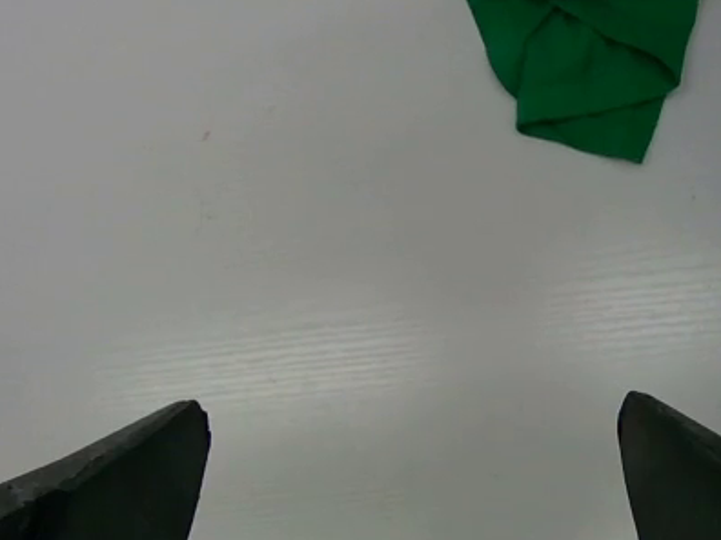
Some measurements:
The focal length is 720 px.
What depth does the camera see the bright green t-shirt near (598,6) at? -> about 382 millimeters
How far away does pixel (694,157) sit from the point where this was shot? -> about 377 millimeters
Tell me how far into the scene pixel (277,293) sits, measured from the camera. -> about 428 millimeters
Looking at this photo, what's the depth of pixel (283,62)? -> about 448 millimeters
